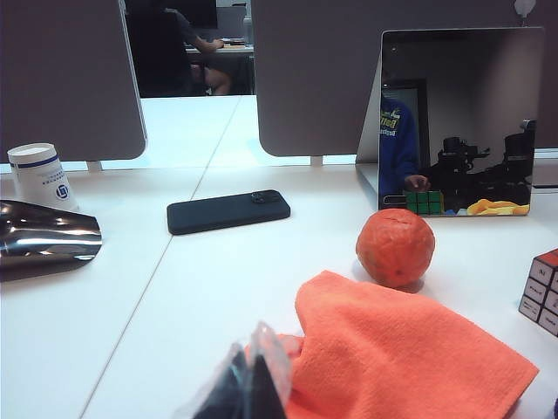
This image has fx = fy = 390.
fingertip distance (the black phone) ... 444 mm
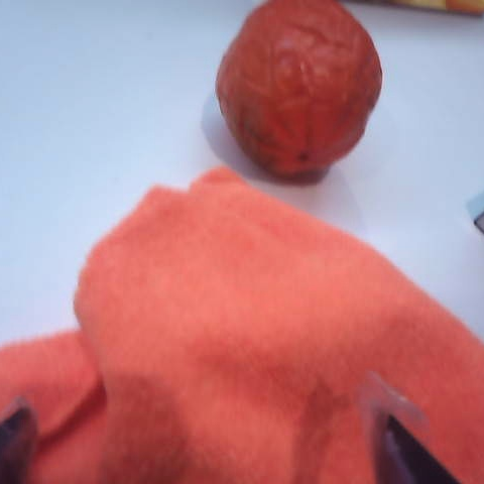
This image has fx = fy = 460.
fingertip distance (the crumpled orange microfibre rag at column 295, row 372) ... 39 mm
